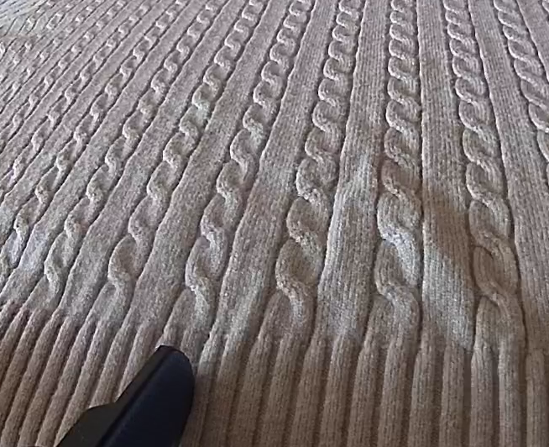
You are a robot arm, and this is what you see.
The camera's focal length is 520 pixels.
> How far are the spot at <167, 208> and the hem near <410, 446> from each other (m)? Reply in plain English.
approx 0.107m
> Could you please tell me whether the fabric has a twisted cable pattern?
Yes, it does.
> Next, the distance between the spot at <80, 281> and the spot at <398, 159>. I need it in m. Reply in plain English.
They're about 0.110m apart.
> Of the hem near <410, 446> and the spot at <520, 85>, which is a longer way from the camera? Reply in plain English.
The spot at <520, 85> sits farther back.
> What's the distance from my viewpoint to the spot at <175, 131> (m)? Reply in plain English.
Looks like 0.203m.
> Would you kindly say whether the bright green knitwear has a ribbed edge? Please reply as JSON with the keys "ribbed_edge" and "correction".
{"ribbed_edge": true, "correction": "The knitwear is beige, not bright green."}
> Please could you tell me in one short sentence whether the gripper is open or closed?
I can't tell, because only one finger of the gripper is in view.
